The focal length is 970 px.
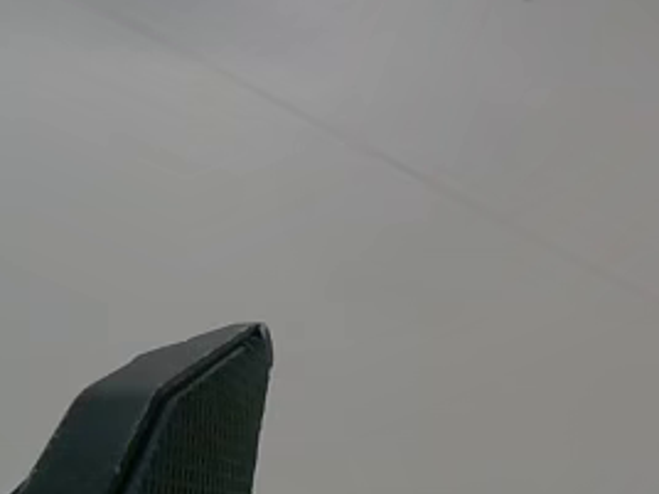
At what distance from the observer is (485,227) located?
0.35 m

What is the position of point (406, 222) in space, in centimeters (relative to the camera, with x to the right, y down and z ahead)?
(3.0, -0.9, 36.5)

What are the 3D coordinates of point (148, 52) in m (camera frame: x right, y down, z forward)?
(-0.085, -0.094, 0.491)

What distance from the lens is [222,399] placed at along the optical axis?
89 mm

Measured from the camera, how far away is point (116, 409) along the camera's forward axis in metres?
0.08

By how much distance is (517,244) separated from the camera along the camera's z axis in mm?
345

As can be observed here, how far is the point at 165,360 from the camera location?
91 millimetres

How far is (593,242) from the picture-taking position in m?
0.34

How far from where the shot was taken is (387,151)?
0.40m

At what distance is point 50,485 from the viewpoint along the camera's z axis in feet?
0.23

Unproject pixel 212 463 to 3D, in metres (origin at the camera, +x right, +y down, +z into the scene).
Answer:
(-0.010, 0.019, 0.085)

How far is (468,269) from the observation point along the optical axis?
339mm
